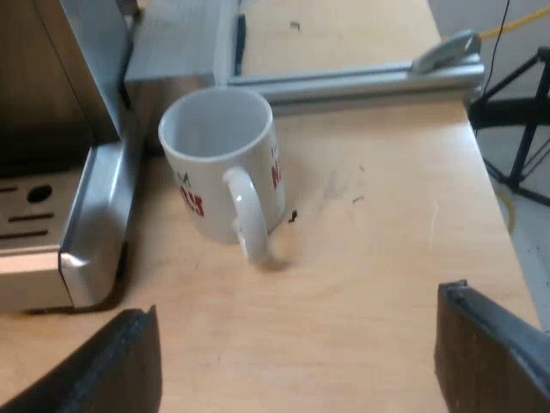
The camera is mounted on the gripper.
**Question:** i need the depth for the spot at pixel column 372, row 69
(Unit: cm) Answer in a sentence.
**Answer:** From the viewpoint of this photo, the spot at pixel column 372, row 69 is 50.0 cm away.

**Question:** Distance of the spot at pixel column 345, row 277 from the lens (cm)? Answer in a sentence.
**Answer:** In this image, the depth of the spot at pixel column 345, row 277 is roughly 38.5 cm.

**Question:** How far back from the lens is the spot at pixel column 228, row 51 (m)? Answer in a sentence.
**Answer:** The distance between the lens and the spot at pixel column 228, row 51 is 0.528 m.

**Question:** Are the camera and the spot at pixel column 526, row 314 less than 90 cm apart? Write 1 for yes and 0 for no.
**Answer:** 1

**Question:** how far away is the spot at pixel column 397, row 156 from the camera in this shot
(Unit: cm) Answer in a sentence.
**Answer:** In camera coordinates, the spot at pixel column 397, row 156 has a depth of 46.5 cm.

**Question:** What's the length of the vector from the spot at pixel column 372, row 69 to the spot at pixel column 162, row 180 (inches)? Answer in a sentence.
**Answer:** The distance from the spot at pixel column 372, row 69 to the spot at pixel column 162, row 180 is 8.8 in.

